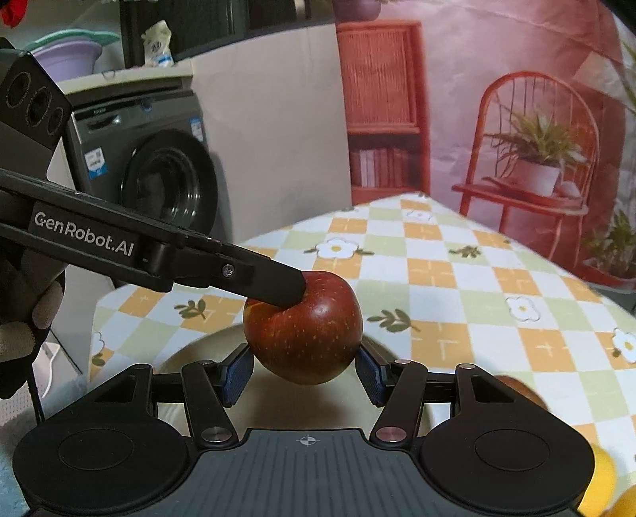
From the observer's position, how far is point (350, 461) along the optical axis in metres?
0.05

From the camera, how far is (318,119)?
0.97m

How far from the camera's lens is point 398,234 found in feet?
1.32

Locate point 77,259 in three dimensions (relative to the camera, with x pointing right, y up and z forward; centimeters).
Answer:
(-6.5, 0.5, 6.7)

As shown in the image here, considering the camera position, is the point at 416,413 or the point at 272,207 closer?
the point at 416,413

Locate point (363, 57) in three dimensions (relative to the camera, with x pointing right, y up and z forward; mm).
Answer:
(144, 535, 566)

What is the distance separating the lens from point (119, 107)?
27.27 inches

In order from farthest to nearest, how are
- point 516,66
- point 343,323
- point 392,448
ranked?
point 516,66, point 343,323, point 392,448

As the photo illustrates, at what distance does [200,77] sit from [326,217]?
3.294ft

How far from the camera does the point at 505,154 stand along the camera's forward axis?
1.920ft

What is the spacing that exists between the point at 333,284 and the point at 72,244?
104 mm

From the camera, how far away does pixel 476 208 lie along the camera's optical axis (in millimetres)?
700

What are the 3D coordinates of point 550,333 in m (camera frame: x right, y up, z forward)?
(0.242, -0.055, 0.212)

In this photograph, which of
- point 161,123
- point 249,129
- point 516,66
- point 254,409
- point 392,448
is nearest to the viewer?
point 392,448

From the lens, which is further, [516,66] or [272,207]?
[272,207]

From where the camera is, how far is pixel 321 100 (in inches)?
36.56

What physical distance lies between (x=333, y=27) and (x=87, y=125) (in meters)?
0.85

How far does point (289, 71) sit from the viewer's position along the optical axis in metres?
0.90

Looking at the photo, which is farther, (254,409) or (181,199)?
(181,199)

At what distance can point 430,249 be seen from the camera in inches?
14.25

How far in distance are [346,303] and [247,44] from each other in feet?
3.90

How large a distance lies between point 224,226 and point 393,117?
939mm

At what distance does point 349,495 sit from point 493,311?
28.0 cm
